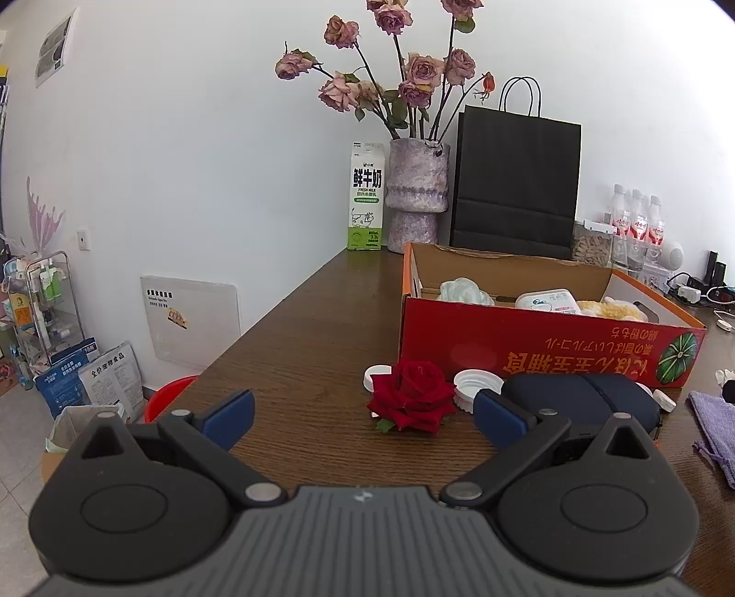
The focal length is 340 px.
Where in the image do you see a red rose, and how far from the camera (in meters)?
(411, 401), 0.211 meters

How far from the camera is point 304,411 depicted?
0.24 metres

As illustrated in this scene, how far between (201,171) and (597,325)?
0.98m

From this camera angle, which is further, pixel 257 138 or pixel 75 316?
pixel 75 316

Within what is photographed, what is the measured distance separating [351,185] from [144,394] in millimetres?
1239

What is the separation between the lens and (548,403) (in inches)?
7.47

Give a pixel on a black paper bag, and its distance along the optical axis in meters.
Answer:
(515,179), 0.606 meters

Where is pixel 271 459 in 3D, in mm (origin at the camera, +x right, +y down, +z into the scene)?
(-57, 93, 191)

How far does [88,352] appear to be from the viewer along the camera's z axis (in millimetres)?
1116

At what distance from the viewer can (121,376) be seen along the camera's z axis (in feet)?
3.59

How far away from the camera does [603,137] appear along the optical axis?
1.969 feet

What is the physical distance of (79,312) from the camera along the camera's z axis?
1.19 metres

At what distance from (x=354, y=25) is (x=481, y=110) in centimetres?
30.2

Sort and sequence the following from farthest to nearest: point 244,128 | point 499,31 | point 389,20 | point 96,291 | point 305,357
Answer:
point 96,291 > point 244,128 > point 499,31 > point 389,20 > point 305,357

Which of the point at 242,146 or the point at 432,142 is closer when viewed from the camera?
the point at 432,142

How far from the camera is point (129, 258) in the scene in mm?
1015

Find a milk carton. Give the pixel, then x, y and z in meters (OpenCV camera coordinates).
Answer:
[366,202], at (0.004, -0.219, 0.698)

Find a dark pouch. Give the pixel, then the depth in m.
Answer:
(584, 400), 0.192 m

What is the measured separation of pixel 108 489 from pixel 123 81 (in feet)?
4.48

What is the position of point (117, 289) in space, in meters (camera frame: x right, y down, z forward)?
(-0.955, -0.071, 1.079)

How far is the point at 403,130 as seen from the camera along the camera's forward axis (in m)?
0.64
